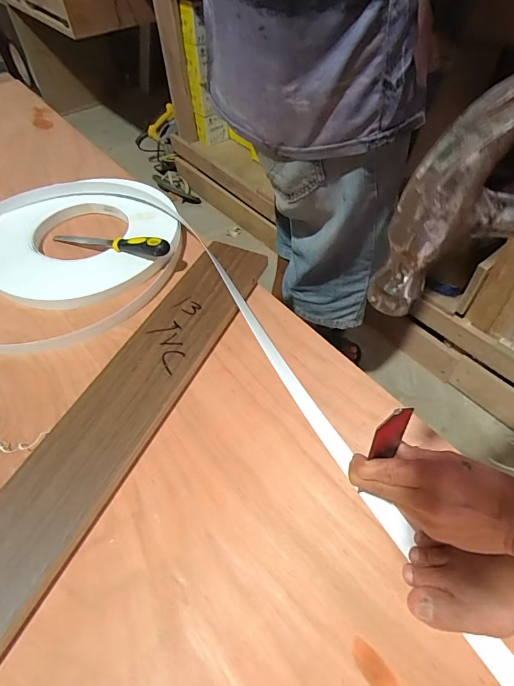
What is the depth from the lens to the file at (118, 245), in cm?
65.9
